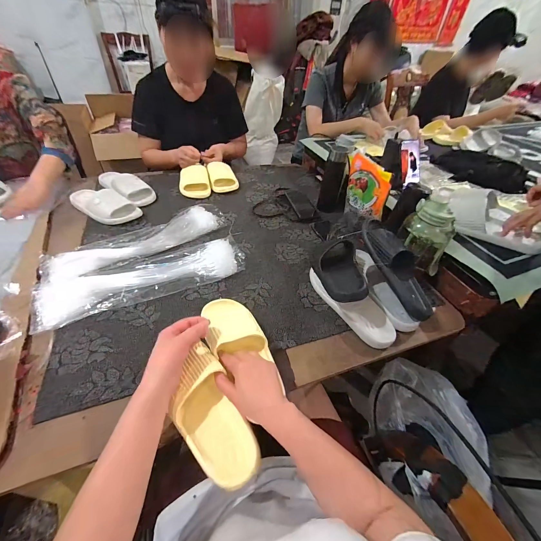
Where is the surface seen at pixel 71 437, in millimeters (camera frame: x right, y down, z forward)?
(-304, 255, 392)

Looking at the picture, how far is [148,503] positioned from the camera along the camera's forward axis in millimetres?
500

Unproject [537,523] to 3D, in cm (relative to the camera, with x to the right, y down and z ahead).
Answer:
(89.0, 84.4, 85.8)

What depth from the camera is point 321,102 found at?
1271 millimetres

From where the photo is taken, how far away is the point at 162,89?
1.020 metres

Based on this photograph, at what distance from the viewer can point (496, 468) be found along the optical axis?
0.948 meters

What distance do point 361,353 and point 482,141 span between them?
1.318m

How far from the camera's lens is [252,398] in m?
0.395

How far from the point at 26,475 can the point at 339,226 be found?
873 millimetres

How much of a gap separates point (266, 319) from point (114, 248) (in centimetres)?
45.6

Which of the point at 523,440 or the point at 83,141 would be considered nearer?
the point at 523,440

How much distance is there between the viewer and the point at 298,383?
18.68 inches

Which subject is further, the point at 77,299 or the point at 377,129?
the point at 377,129

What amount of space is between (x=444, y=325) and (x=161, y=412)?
23.91 inches

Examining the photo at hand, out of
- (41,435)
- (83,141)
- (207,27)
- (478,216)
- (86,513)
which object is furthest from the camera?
(83,141)

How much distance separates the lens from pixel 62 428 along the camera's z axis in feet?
1.300

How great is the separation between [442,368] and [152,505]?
4.345ft

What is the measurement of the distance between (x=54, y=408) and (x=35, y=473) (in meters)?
0.083

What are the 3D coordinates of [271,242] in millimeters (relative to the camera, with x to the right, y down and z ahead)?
(2, -83, 770)

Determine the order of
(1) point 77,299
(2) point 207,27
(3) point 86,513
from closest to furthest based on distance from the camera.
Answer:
(3) point 86,513
(1) point 77,299
(2) point 207,27

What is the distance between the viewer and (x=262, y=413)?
15.33 inches

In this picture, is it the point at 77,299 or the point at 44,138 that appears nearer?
the point at 77,299

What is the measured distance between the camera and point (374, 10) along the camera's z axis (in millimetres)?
1073
